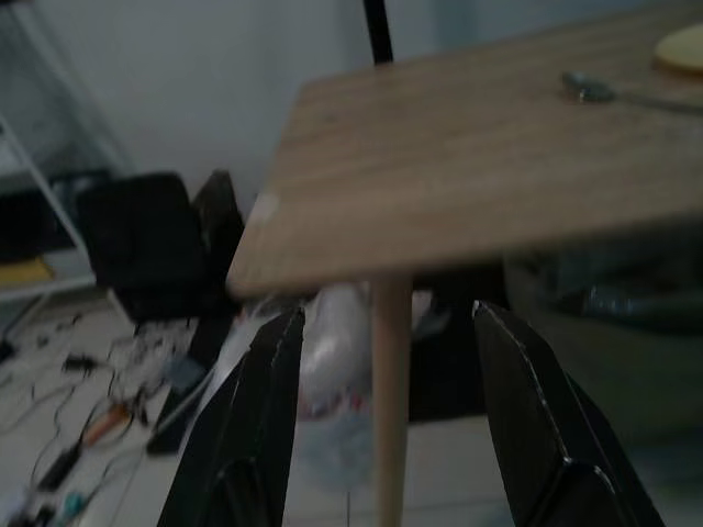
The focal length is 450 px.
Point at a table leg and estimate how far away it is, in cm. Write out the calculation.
Pixel: (390, 396)
Edges: (374, 401), (408, 401)
Span in pixels = 408 − 374 = 34 px
Physical span ≈ 4.2 cm
Distance = focal length × physical span / span in pixels = 450 × 4.2 / 34 = 55.6 cm
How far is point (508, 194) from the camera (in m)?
0.356
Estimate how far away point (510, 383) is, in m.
0.086
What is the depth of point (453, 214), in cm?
35.2
